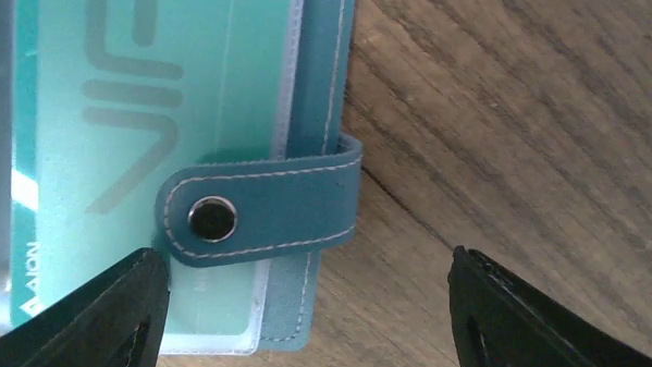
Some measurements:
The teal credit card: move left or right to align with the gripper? right
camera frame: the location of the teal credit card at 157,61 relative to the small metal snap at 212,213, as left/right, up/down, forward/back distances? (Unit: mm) 12 millimeters to the left, 31 millimeters up and 3 millimeters forward
